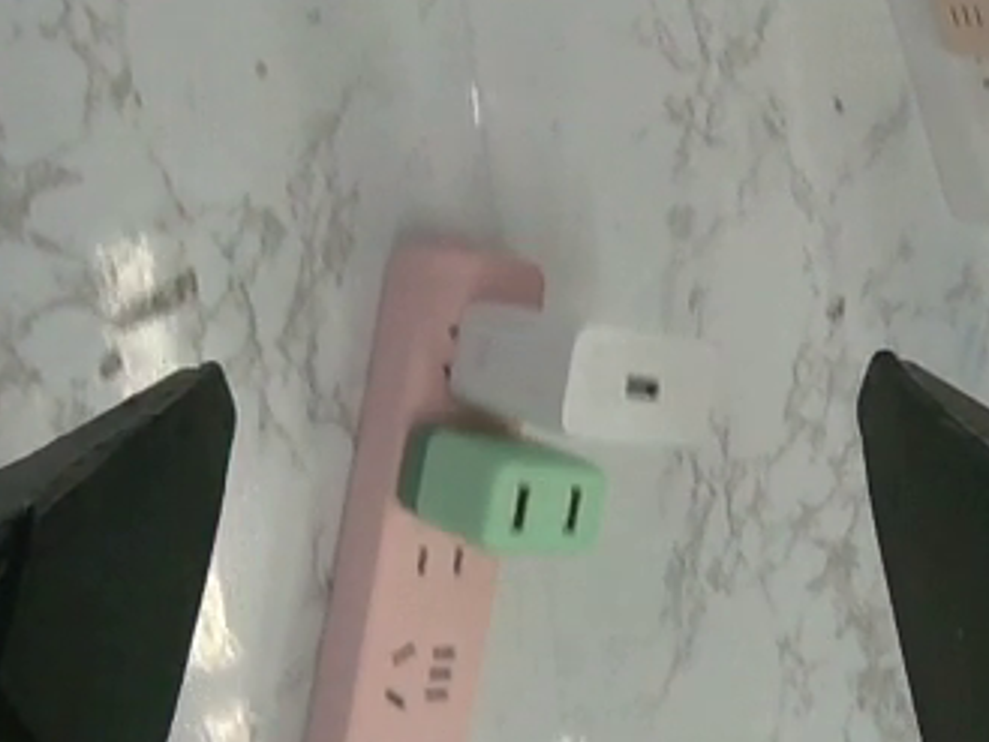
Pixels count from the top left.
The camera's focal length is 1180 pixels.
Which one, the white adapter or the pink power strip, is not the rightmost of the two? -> the pink power strip
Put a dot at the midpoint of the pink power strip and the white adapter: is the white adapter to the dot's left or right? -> right
